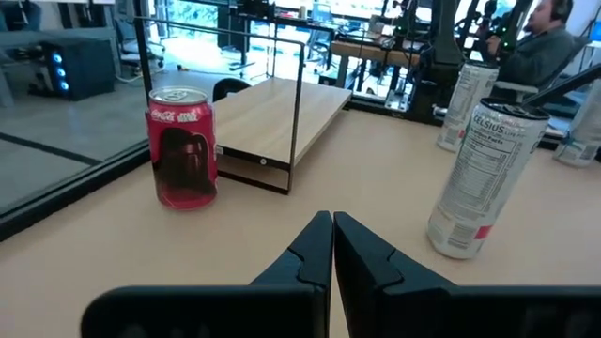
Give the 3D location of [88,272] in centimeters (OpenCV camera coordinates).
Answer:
(-17.5, 8.2, 24.5)

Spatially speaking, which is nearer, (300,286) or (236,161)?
(300,286)

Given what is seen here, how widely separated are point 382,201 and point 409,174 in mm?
103

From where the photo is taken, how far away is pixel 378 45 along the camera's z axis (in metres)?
1.918

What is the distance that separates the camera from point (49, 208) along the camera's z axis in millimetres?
299

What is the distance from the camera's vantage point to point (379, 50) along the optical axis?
6.176ft

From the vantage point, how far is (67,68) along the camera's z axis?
2.367 metres

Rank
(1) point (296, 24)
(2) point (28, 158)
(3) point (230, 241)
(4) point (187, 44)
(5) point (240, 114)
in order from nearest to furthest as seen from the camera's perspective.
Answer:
(3) point (230, 241)
(5) point (240, 114)
(2) point (28, 158)
(1) point (296, 24)
(4) point (187, 44)

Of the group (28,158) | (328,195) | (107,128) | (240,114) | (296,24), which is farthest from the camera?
(296,24)

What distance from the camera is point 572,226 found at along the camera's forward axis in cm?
39.6

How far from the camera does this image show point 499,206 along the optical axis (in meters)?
0.280

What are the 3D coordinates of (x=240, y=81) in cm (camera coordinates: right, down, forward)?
(-13.9, -20.3, 67.4)

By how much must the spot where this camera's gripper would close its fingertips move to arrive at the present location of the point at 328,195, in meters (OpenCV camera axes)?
(0.022, 0.011, 0.286)

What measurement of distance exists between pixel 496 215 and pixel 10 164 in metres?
2.184

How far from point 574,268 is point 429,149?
286mm

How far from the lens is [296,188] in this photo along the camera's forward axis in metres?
0.403

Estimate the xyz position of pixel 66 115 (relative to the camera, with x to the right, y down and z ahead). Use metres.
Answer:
(-1.767, -0.421, 2.238)

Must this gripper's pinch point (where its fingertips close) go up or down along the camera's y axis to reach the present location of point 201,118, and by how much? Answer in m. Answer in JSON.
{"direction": "up", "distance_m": 0.069}

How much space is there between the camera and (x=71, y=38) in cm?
248.1

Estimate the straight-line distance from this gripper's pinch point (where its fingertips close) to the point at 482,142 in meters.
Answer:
0.215

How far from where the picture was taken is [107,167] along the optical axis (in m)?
0.366

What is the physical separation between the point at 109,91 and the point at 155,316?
3.376 m

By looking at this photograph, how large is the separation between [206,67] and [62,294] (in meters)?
3.711

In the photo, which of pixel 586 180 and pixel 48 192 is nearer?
pixel 48 192

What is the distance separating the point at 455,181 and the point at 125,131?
2336 mm

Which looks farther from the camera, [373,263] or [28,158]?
[28,158]

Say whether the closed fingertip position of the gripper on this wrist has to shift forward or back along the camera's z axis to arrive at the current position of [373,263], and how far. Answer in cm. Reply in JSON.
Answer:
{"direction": "back", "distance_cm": 4.2}
